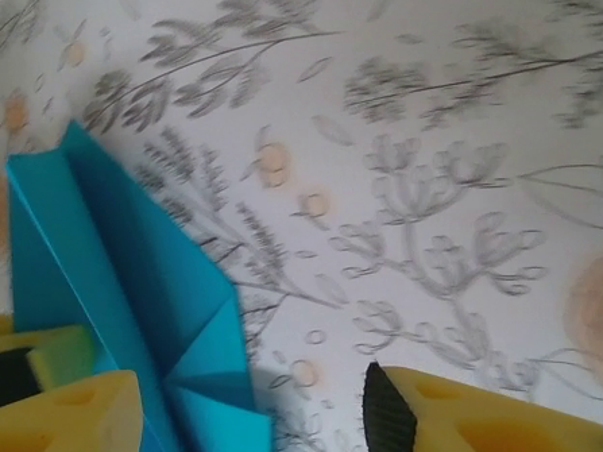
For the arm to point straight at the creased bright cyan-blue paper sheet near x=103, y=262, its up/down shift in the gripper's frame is 4cm down.
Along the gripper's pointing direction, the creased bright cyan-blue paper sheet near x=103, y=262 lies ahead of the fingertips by 10cm.
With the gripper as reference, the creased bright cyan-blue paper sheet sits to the left.
